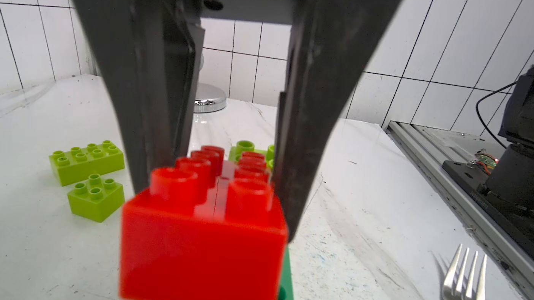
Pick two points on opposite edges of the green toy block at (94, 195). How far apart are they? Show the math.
Real size: about 3.5 cm
Opposite edges: (83, 182), (110, 214)
Size in pixels = sqrt((110 - 83)^2 + (214 - 182)^2) = 42 px
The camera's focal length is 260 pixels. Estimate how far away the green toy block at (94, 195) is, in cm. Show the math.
Depth = focal length * real size / size in pixels = 260 * 3.5 / 42 = 21.7 cm
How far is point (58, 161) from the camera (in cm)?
24.2
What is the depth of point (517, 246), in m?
0.250
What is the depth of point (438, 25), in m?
0.492
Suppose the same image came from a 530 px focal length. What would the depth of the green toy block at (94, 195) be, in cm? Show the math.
Depth = focal length * real size / size in pixels = 530 * 3.5 / 42 = 44.2 cm
